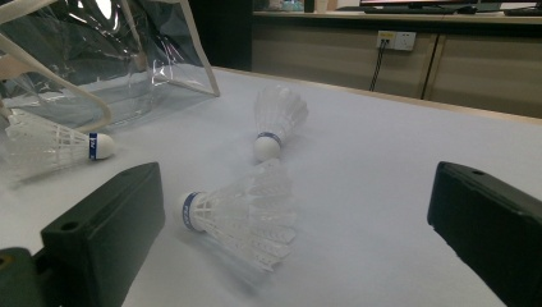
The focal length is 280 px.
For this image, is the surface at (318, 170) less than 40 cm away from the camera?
yes
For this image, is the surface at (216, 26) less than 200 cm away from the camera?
yes
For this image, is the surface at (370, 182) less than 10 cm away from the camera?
no
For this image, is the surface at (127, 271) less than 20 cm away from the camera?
yes
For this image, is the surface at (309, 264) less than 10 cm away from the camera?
no
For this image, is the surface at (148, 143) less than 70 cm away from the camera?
yes
